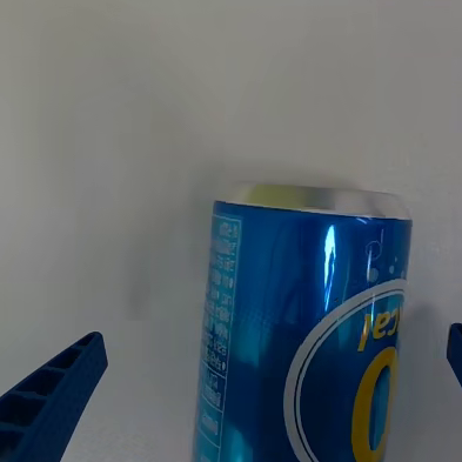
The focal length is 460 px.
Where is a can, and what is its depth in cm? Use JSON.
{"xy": [308, 385], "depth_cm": 10.2}
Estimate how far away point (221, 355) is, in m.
0.109
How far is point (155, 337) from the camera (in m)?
0.149
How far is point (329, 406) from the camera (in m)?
0.103
